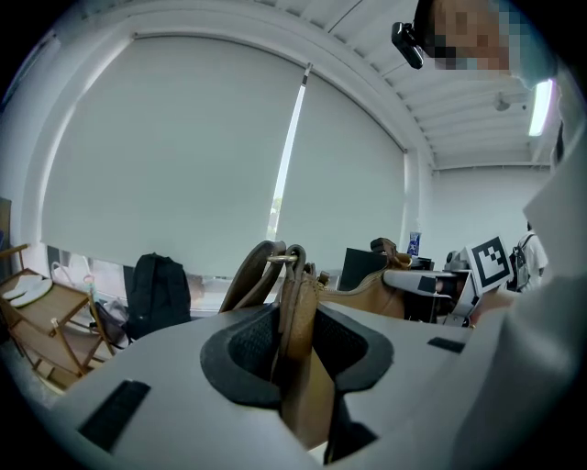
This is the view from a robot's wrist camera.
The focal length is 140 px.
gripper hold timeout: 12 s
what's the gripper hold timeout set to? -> 12 s
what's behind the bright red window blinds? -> The blinds are whitish, not red, and they're closed.
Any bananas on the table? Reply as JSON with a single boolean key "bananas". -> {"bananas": false}
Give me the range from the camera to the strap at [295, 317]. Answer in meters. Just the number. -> 0.086
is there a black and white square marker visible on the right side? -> Yes, there is.
